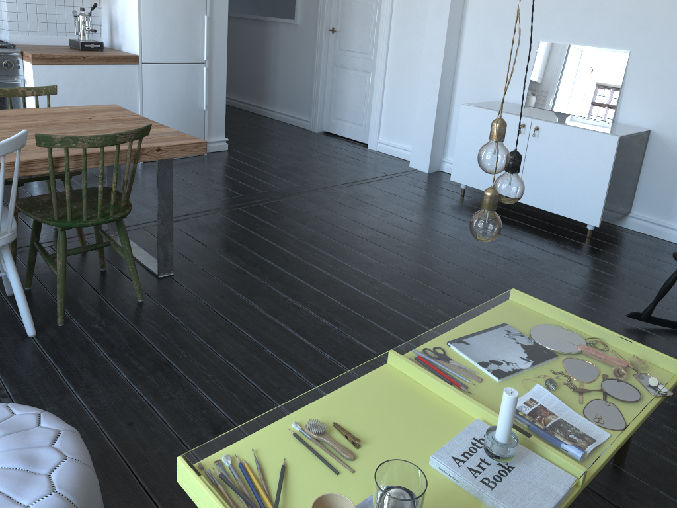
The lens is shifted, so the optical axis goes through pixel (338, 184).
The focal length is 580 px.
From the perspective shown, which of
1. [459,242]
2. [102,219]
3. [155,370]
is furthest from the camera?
[459,242]

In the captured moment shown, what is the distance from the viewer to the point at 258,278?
118 inches

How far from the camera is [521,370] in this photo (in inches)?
357

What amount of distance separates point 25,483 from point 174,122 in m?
3.96

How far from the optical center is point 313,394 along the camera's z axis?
8504 mm

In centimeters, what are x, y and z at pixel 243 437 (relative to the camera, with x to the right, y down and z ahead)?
(-137, 366, 843)

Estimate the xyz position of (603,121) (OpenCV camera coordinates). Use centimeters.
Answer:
(308, -73, 676)

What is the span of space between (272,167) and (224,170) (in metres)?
0.43

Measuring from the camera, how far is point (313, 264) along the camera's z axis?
126 inches

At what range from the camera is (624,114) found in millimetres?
4155

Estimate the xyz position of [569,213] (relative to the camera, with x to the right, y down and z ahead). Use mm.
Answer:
(1576, 201, 3971)

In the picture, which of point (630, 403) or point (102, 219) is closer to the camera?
point (102, 219)

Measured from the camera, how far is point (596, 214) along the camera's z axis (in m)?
3.84

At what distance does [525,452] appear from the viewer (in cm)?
934

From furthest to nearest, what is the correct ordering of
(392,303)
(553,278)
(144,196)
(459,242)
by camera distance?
(144,196), (459,242), (553,278), (392,303)

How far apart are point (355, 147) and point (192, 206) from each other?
242 cm

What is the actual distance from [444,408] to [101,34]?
24.3 feet

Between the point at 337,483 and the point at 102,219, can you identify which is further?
the point at 337,483

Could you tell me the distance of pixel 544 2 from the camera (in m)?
4.46

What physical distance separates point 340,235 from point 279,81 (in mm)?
3714

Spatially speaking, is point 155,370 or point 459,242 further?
point 459,242

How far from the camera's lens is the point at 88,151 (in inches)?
93.5

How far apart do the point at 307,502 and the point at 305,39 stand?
7.08 m
